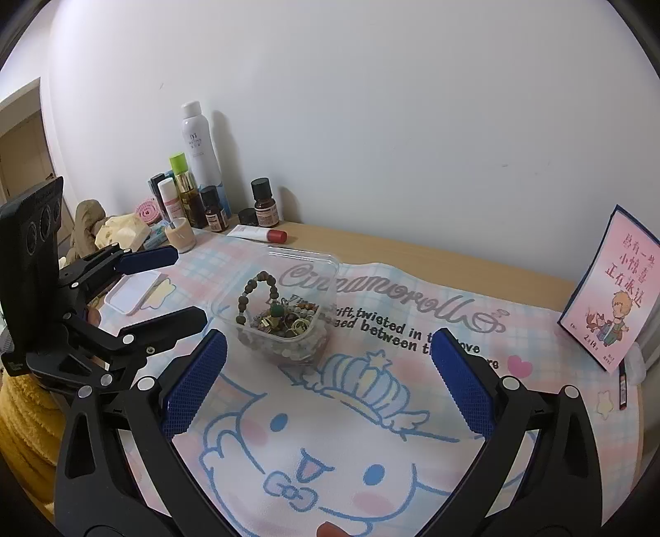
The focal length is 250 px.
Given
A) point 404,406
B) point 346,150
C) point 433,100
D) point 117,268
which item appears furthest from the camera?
point 346,150

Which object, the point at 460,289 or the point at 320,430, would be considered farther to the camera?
the point at 460,289

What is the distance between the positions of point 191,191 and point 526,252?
0.57 m

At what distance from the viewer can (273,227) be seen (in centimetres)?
42.6

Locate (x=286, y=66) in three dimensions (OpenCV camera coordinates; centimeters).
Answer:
(-6.0, -28.2, 28.3)

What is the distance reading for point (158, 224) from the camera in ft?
1.45

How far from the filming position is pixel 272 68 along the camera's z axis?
292mm

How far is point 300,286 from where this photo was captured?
30.5 cm

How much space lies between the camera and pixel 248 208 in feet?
1.44

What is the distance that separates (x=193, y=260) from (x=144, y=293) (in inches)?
3.83

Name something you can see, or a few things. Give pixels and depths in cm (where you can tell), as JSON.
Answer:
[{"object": "clear plastic box", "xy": [285, 302]}, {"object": "brown bead bracelet", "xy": [254, 295]}, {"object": "white tray", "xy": [132, 291], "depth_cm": 31.4}]

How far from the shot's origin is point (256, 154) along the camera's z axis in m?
0.40

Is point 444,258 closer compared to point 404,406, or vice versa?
point 404,406

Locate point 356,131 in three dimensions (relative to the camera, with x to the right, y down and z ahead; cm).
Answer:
(3.8, -17.7, 31.2)

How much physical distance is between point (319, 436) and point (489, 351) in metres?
0.18

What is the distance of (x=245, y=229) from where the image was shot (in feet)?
1.32

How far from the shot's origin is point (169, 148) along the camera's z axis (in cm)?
46.7

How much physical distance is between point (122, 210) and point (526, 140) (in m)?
1.28
